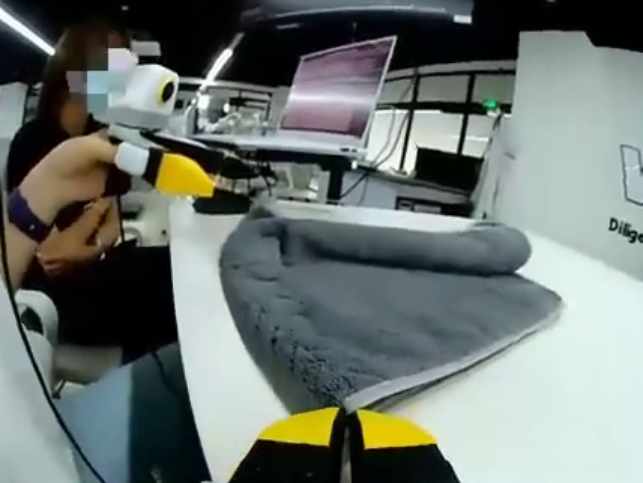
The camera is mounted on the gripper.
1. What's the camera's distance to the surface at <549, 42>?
approx. 78.3 inches
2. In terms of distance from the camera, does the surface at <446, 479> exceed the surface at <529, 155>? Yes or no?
no
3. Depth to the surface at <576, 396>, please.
approx. 6.0 inches
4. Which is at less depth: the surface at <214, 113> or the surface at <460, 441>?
the surface at <460, 441>
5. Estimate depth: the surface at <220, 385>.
approx. 5.7 inches
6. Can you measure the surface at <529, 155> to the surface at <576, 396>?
approx. 114.9 inches
